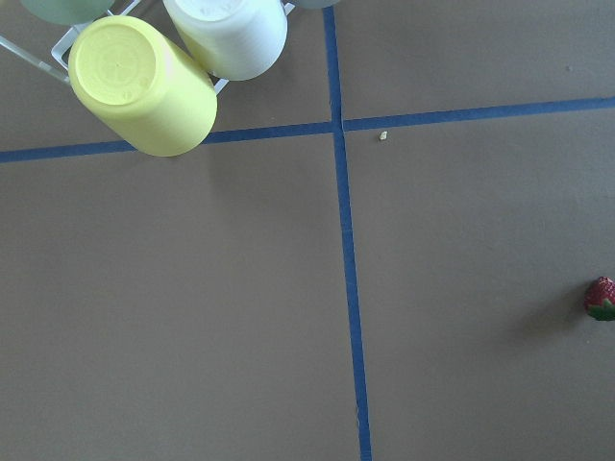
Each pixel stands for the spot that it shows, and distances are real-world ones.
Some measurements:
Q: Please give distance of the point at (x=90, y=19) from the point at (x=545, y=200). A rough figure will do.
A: 15 inches
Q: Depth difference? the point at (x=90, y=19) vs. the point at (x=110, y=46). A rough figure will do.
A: 3 inches
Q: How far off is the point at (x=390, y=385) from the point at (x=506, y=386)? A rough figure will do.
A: 4 inches
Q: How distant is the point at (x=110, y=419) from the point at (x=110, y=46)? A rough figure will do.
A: 13 inches
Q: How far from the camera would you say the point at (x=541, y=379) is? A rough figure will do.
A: 15 inches
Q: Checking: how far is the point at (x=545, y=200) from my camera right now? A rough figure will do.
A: 15 inches
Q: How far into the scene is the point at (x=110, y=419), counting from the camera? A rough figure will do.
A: 16 inches
